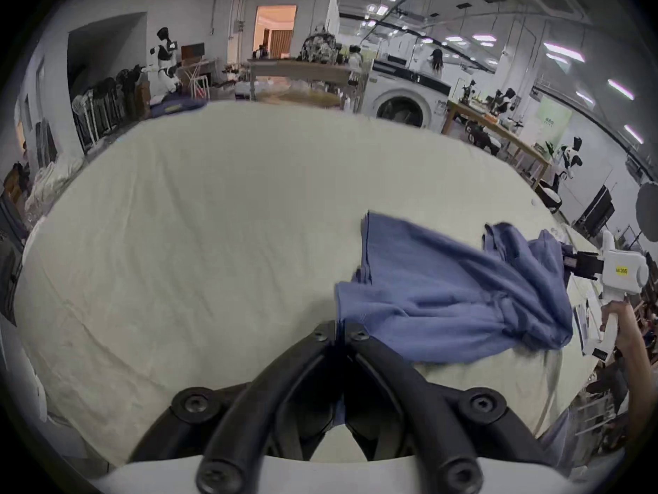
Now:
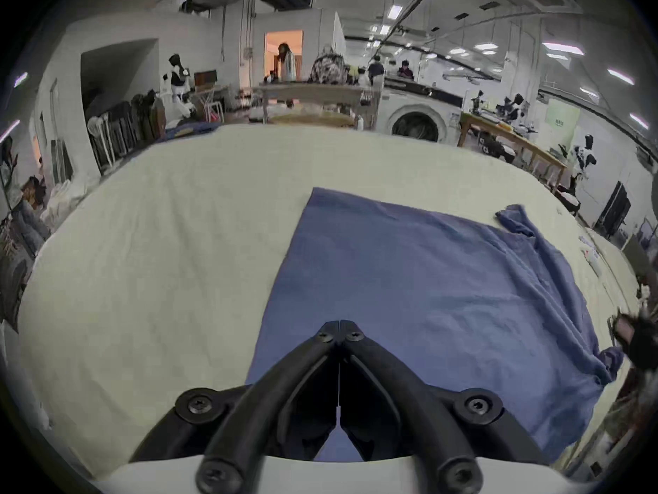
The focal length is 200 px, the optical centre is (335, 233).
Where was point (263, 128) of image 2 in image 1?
[251, 107]
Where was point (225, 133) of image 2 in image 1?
[213, 112]
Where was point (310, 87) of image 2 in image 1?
[299, 65]
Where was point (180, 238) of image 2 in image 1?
[177, 210]
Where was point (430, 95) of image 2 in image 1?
[418, 81]
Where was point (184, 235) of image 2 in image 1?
[180, 208]
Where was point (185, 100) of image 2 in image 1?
[171, 75]
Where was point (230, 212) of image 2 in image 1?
[221, 186]
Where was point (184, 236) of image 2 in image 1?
[180, 208]
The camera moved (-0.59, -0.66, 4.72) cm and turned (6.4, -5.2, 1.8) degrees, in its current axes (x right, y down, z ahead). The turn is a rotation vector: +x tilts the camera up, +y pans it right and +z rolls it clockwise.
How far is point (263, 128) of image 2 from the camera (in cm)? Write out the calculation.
Same point in image 1: (251, 107)
Lens distortion: too large to triangulate
Depth by eye ≈ 69.9 cm
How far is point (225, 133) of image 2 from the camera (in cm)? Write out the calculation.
Same point in image 1: (213, 112)
Lens distortion: too large to triangulate
Depth by eye ≈ 63.9 cm
